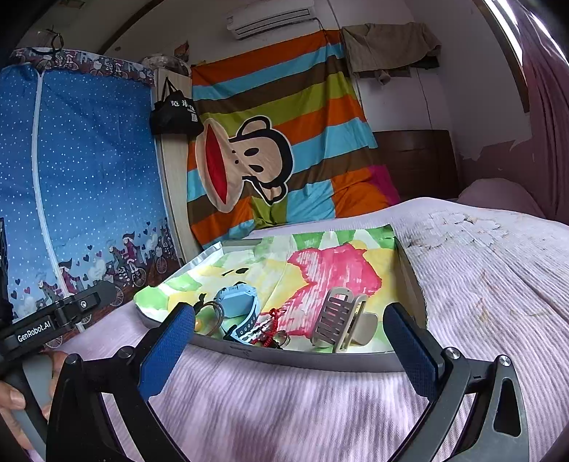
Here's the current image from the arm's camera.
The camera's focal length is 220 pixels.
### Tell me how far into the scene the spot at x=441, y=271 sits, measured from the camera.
0.235 metres

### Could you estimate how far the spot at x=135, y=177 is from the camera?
0.926 metres

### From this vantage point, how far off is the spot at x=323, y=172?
1.333 metres

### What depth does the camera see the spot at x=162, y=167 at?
1.185 metres

